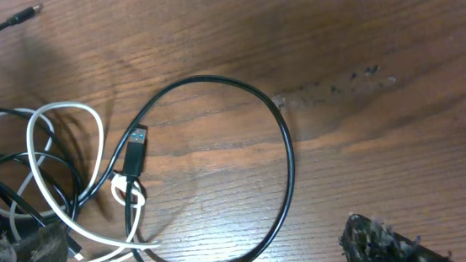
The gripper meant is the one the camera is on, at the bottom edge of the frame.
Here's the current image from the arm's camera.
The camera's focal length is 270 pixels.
Is the black USB plug at 134,160 left or right of the gripper, and by how much? Roughly is fine. Answer in a sentence. The arm's lateral step to align the jaws with the black USB plug at 134,160 is 53 millimetres left.
The black USB plug at 134,160: how far in front of the fingers, along the direction the hand points? Roughly is fine. Answer in a sentence. Counting only the direction the gripper points, the black USB plug at 134,160 is ahead of the jaw tips by 130 millimetres.
